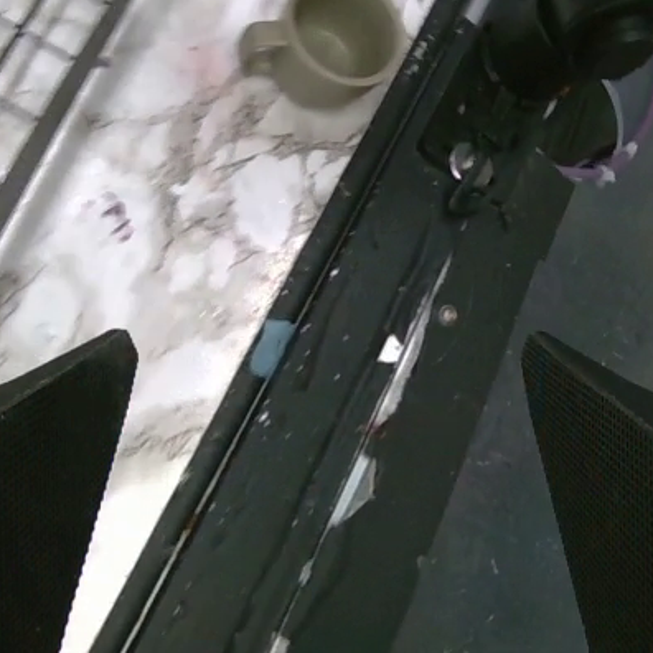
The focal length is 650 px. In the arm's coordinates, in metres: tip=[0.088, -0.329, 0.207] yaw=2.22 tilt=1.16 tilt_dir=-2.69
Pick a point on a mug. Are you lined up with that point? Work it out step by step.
Mug: at (335, 43)
Going straight down, the gripper lands at: (190, 389)
Offset right in the picture: about 0.069 m
Offset up in the picture: about 0.198 m
Picture right, in the arm's axes = (cos(yaw), sin(yaw)) = (cos(2.22), sin(2.22)) = (-0.605, 0.797)
Picture up, in the arm's axes = (-sin(yaw), cos(yaw)) = (-0.797, -0.605)
Move = offset right * picture right + offset up * picture up = 0.069 * (-0.605, 0.797) + 0.198 * (-0.797, -0.605) = (-0.200, -0.065) m
Target = tip + move = (0.088, -0.329) + (-0.200, -0.065) = (-0.112, -0.394) m
Distance to move = sqrt((-0.200)^2 + (-0.065)^2) = 0.210 m
Lined up (within 0.02 m)? 0.210 >= 0.02, so no
